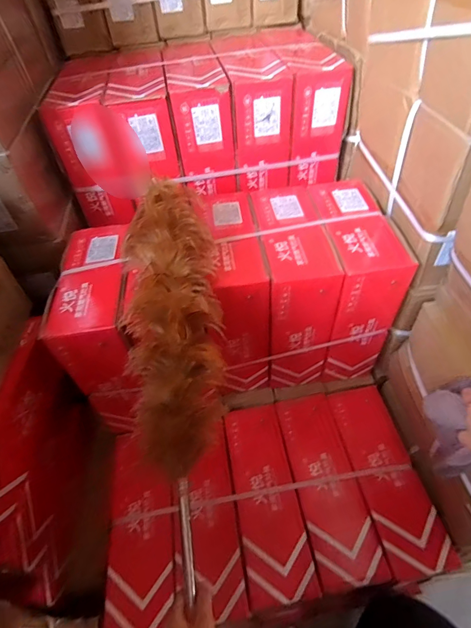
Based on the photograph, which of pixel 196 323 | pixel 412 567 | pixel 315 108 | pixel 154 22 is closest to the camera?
pixel 196 323

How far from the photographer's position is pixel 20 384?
665 mm

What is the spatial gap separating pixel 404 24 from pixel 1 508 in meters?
1.067

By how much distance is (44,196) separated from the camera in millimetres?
806

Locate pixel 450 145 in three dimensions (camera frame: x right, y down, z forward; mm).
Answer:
(328, -257, 547)

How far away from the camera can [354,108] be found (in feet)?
2.865

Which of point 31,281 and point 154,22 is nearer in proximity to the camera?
point 31,281

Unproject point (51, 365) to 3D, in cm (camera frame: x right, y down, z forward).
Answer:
(-39.5, 11.0, 77.0)

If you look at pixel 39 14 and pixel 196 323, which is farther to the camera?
pixel 39 14

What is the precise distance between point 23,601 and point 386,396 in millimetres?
892

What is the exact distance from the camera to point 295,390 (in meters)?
0.965

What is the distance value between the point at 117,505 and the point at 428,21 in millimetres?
1071

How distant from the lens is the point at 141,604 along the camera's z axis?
27.29 inches

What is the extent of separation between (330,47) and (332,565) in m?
1.210

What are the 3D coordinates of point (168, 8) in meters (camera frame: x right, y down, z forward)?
(-0.184, -0.844, 0.990)

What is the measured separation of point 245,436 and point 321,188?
0.628 meters

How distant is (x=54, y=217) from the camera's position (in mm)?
828

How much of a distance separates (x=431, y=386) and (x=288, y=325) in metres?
0.308

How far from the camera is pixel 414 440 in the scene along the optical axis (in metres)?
0.862

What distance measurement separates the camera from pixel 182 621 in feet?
1.360

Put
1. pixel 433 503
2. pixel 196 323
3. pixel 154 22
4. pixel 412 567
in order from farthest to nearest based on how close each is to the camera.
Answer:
pixel 154 22 > pixel 433 503 > pixel 412 567 > pixel 196 323

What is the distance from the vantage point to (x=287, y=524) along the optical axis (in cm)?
76.0

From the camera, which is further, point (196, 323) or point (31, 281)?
point (31, 281)
